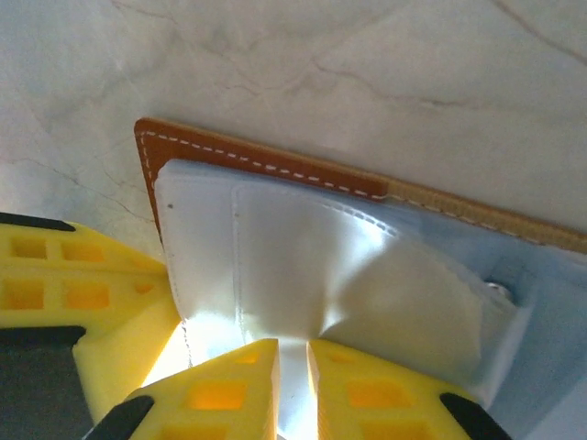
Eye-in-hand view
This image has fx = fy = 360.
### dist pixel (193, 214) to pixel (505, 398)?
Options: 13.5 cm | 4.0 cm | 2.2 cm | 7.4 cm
7.4 cm

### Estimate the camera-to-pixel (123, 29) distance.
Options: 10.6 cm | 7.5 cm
7.5 cm

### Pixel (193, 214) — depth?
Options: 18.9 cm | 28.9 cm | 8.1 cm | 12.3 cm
8.1 cm

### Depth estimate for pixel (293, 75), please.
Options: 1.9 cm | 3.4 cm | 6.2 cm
6.2 cm

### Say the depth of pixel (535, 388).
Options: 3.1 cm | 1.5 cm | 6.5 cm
6.5 cm

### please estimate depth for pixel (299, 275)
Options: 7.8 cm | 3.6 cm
7.8 cm

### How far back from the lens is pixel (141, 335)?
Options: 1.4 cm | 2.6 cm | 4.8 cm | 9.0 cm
9.0 cm

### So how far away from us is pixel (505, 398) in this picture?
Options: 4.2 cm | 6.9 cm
6.9 cm

